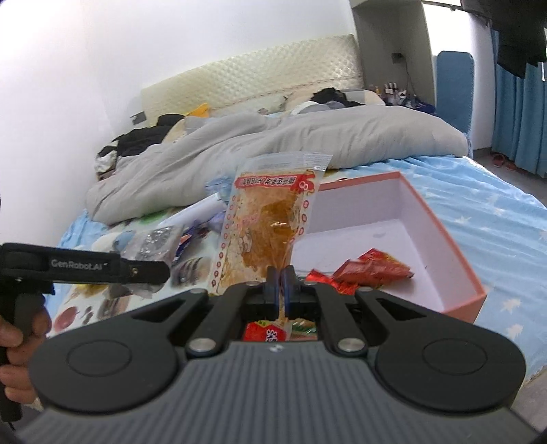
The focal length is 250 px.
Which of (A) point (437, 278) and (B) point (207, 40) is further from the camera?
(B) point (207, 40)

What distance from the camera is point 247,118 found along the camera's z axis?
3.394ft

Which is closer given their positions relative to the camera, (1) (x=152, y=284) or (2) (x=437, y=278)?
(1) (x=152, y=284)

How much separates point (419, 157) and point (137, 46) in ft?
7.519

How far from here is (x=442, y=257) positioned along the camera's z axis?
0.315 meters

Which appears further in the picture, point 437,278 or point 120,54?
point 120,54

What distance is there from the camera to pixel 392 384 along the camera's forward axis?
0.130 feet

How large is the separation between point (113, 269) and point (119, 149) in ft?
5.947

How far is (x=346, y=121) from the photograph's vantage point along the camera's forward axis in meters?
0.866

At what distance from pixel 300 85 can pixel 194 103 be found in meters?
0.850

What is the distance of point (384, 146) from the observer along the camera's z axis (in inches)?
29.12

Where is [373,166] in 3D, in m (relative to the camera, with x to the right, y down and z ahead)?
(0.305, -0.143, 0.760)

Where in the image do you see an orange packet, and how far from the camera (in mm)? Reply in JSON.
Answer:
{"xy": [270, 219], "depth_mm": 147}

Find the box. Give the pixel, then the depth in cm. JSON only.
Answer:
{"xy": [441, 239], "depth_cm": 31.4}

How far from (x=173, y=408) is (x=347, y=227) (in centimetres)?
54.6

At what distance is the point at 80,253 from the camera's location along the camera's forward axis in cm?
11.5

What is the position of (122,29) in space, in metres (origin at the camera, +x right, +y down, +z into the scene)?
(-1.392, -1.628, 1.504)

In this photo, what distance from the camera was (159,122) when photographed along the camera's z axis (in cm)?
161.2

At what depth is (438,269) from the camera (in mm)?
330
